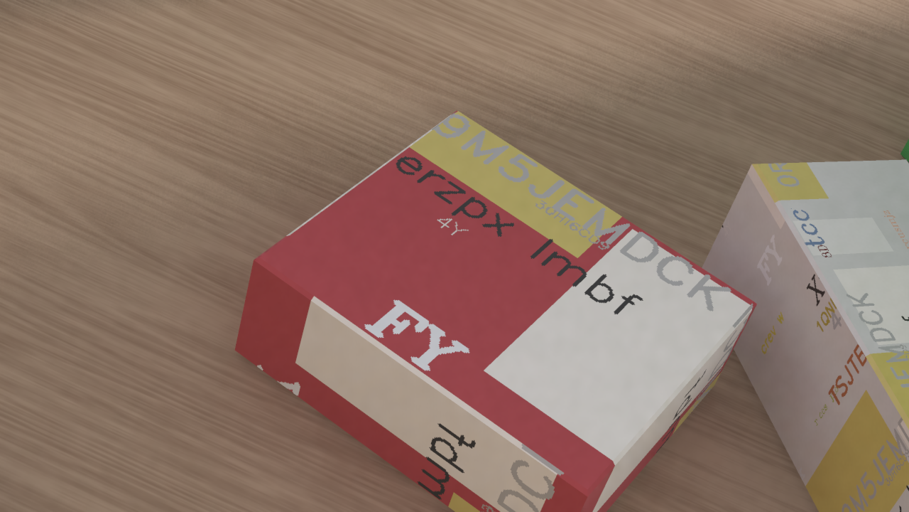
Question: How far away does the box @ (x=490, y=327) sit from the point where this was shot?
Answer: 13.1 inches

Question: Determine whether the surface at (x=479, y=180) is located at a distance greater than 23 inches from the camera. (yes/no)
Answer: no

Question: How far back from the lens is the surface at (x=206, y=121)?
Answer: 15.9 inches

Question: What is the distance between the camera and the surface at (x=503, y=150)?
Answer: 14.7 inches

